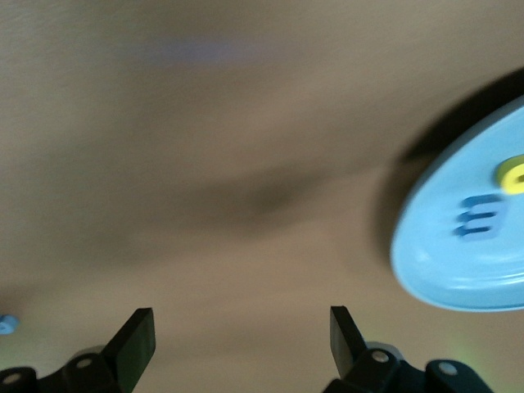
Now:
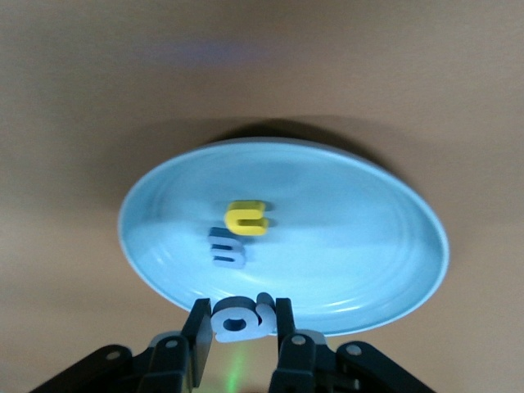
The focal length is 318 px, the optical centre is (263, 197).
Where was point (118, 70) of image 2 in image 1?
[442, 35]
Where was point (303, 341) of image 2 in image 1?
on the gripper
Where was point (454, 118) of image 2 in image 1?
out of view
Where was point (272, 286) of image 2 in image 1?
[515, 252]
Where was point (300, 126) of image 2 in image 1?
out of view
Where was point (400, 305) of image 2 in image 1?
out of view
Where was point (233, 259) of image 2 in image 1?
[489, 228]
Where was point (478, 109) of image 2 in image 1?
out of view
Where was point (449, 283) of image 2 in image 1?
out of view
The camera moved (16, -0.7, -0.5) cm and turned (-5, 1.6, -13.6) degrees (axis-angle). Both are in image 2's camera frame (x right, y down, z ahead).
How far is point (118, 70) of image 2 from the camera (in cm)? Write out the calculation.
Same point in image 1: (442, 35)
Lens distortion: small
Corrected for the turn = (442, 35) rotated by (5, -1.6, 13.6) degrees = (475, 50)
Disparity in x = 475 − 118 = 357 px
Pixels from centre = 475 − 263 = 212 px
Depth = (focal length × move right − pixels from centre × move ahead) / disparity = (318 × 16 − 212 × (-0.5)) / 357 = (5088 − (-106)) / 357 = 5194 / 357 = 14.5 cm
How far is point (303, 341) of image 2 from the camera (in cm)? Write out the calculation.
Same point in image 1: it moves with the camera, so can't triangulate
Depth ≈ 11.5 cm
